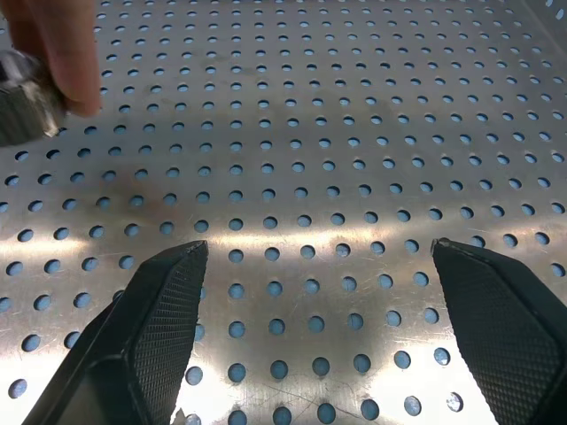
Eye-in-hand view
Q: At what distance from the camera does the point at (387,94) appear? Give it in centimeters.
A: 21.9
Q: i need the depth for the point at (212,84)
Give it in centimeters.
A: 22.2
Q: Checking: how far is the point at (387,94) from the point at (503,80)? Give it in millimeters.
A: 82
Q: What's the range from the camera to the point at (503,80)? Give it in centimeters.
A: 22.9
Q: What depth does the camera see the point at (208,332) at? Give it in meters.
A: 0.142
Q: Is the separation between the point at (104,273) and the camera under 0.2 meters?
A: Yes.
